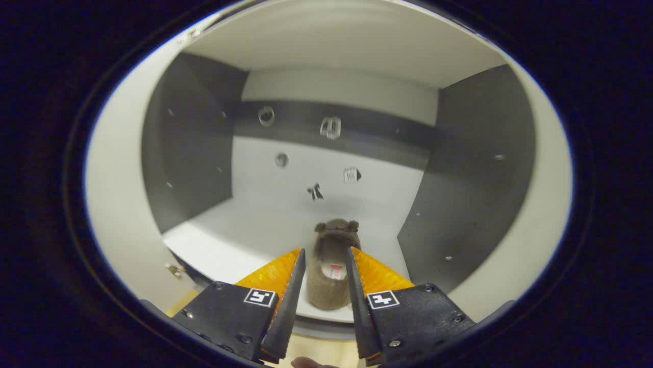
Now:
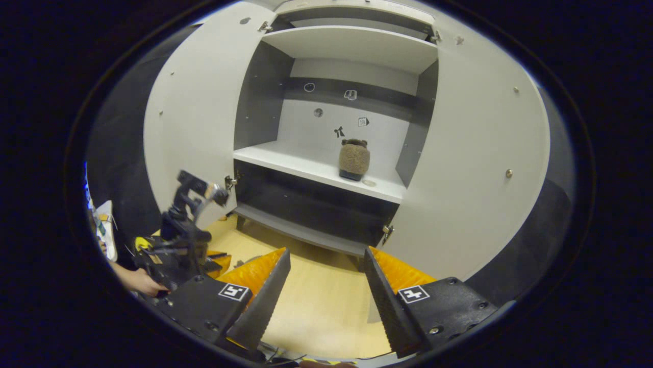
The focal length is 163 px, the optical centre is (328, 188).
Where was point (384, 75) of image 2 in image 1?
[386, 91]
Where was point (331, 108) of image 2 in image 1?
[301, 153]
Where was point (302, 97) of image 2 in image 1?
[258, 134]
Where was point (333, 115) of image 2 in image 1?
[304, 164]
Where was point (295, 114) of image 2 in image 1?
[249, 163]
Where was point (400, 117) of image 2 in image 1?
[409, 165]
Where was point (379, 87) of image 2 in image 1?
[379, 113]
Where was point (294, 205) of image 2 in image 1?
hidden
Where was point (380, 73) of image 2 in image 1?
[380, 88]
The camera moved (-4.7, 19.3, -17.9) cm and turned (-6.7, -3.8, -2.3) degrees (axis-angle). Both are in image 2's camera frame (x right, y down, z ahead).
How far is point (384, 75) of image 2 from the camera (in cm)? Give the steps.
Same point in image 1: (386, 91)
Lens distortion: too large to triangulate
Depth by eye ≈ 42.0 cm
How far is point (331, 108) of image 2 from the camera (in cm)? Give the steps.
Same point in image 1: (301, 153)
Lens distortion: too large to triangulate
Depth by eye ≈ 52.6 cm
